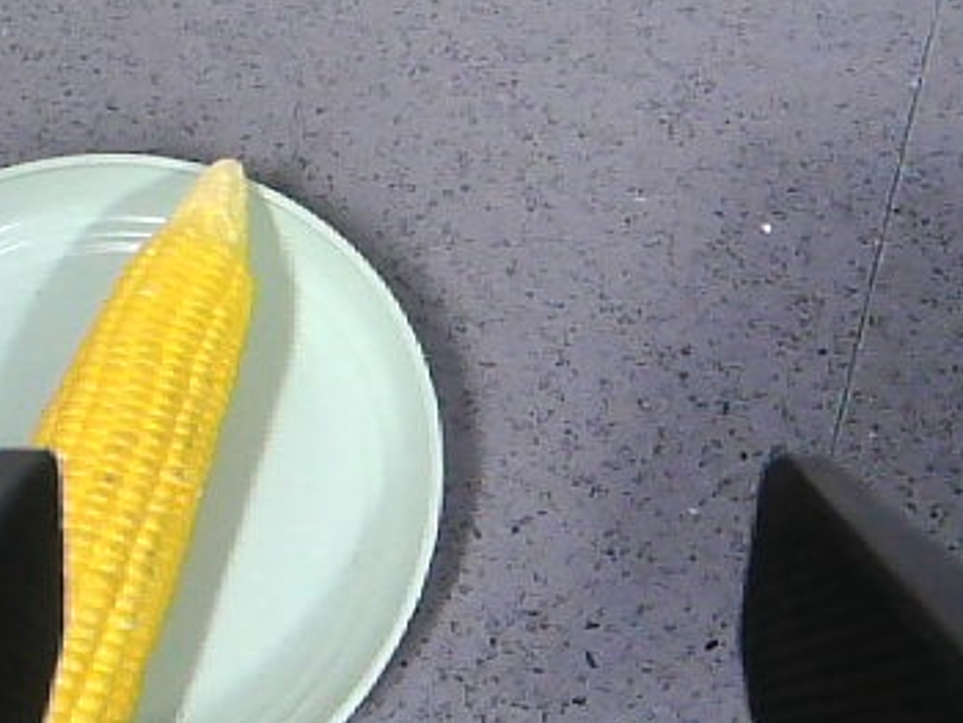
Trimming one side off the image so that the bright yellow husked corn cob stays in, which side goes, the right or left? Right
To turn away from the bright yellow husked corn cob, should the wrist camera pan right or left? Right
